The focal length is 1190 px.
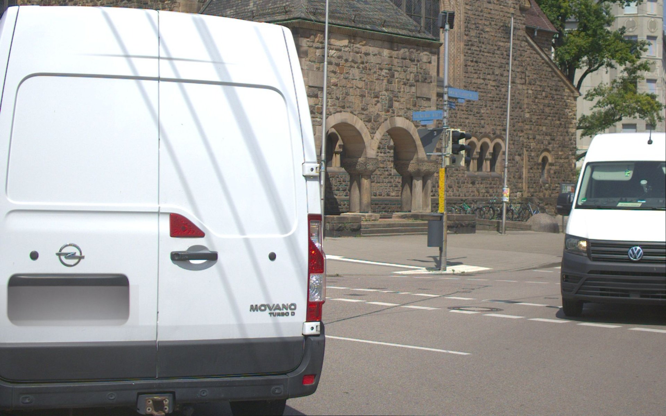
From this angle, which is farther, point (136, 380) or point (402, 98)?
point (402, 98)

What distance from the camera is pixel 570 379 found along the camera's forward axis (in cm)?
1005

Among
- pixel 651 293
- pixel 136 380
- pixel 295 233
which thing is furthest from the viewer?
pixel 651 293

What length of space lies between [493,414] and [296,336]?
246 cm

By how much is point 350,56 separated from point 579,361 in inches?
1110

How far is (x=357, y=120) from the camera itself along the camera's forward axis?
3900cm

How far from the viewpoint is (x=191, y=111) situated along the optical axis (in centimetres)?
637

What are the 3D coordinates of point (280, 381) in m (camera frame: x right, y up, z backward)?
(-0.28, -0.97, -6.52)

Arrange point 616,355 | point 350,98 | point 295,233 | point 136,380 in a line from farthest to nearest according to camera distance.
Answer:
point 350,98 > point 616,355 > point 295,233 > point 136,380

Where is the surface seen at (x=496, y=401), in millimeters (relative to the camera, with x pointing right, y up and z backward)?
(1246, -1473, -8920)

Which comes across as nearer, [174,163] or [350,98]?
[174,163]

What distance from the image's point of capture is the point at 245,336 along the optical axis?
21.0 ft

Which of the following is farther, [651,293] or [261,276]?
[651,293]

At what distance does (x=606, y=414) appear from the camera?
8550 millimetres

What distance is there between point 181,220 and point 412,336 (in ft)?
23.1

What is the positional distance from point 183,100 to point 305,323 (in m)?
1.38

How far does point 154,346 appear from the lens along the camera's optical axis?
622 cm

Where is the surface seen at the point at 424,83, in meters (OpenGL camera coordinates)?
(3.28, 4.17, -41.44)

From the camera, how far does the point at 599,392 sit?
938 cm

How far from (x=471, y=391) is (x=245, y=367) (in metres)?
3.39

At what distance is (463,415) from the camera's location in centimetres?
835

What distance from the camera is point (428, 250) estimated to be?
103 feet

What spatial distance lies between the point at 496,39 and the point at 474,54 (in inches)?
76.1
